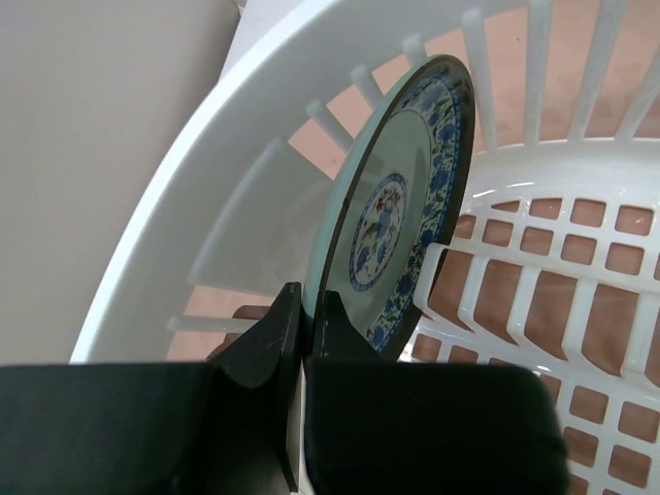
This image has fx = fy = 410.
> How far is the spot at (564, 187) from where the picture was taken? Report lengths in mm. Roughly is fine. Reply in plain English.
Roughly 231 millimetres from the viewpoint.
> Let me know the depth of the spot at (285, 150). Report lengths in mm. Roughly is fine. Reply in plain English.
The spot at (285, 150) sits about 170 millimetres away.
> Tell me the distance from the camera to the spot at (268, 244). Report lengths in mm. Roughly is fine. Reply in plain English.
It's about 199 millimetres away.
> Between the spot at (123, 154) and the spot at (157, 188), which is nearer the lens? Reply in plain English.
The spot at (157, 188).
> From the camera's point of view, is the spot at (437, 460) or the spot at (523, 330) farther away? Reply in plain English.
The spot at (523, 330) is the more distant one.
